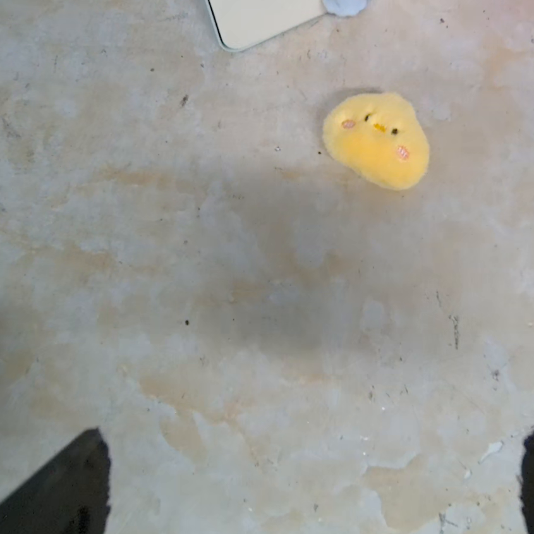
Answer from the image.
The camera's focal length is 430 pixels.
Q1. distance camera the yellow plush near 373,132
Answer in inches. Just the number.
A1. 9.4

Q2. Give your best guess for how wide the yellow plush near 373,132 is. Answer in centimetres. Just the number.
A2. 6.2

